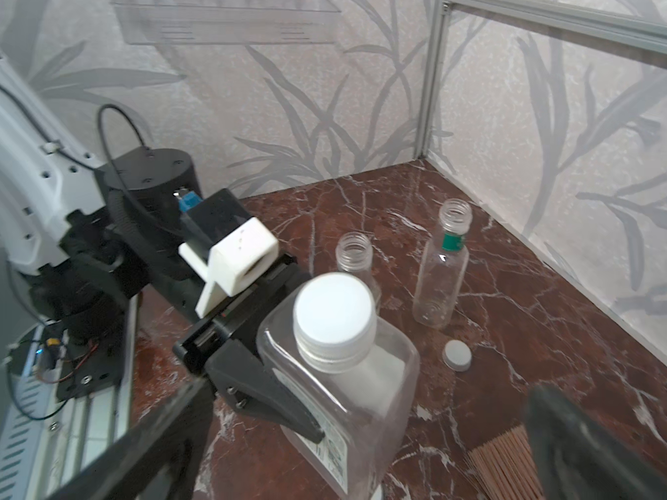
Prompt: If the robot's other arm moved the green-white labels into line with this gripper, toward which side of the image would it move it?
Response: left

Prompt: Compared with the white cap at pixel (334,313), is the green-white labels closer to the camera or farther from it?
Response: farther

Prompt: Given that the green-white labels won't move, must the white cap at pixel (334,313) go left or right to reach it?
Response: right

Prompt: gripper too close to the round bottles. which way should it move sideways, left or right?
Response: left

Prompt: The white cap at pixel (334,313) won't move. To reach it, does the square bottle go up or down in the image?
Response: up

Prompt: Measured from the square bottle, is the green-white labels up or down in the camera frame?
Response: up

